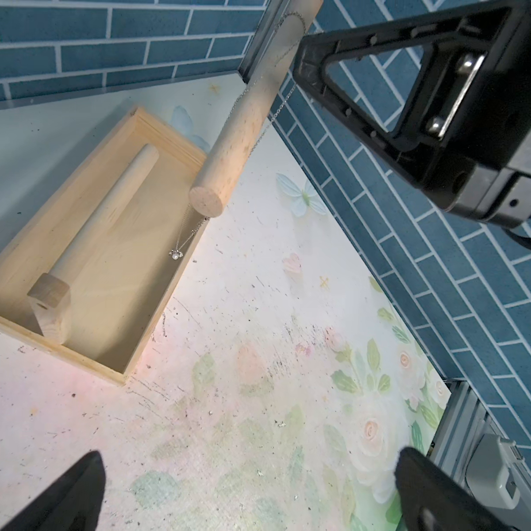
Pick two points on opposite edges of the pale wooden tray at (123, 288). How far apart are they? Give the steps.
Actual span ~ 29.6 cm
Opposite edges: (38, 348), (159, 119)
Apparent span = sqrt((159 - 38)**2 + (348 - 119)**2) = 259 px
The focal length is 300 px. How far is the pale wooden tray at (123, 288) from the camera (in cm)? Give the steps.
Depth = focal length * actual span / apparent span = 300 * 29.6 / 259 = 34.3 cm
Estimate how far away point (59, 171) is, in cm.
35.2
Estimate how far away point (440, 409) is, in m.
0.546
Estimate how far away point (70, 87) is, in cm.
40.0
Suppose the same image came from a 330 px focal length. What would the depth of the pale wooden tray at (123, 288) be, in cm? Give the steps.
Depth = focal length * actual span / apparent span = 330 * 29.6 / 259 = 37.7 cm
